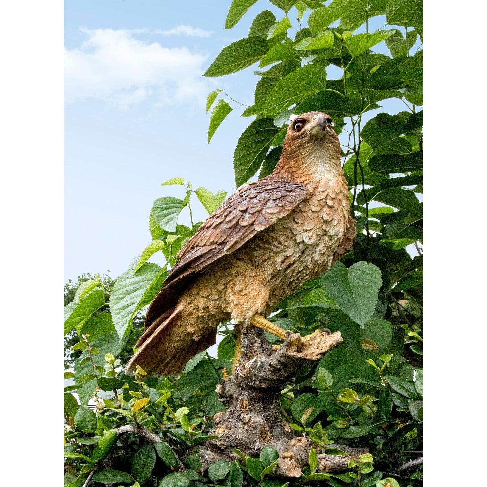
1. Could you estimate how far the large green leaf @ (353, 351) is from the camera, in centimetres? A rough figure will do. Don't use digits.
One hundred four centimetres
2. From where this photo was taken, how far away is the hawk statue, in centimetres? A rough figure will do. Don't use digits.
Ninety-five centimetres
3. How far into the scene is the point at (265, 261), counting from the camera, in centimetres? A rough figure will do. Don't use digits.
Ninety-five centimetres
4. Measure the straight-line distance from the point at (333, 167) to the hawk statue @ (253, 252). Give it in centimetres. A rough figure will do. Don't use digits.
Fifteen centimetres
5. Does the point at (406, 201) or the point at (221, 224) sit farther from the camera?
The point at (406, 201)
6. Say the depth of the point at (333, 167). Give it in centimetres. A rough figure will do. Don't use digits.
Ninety-eight centimetres
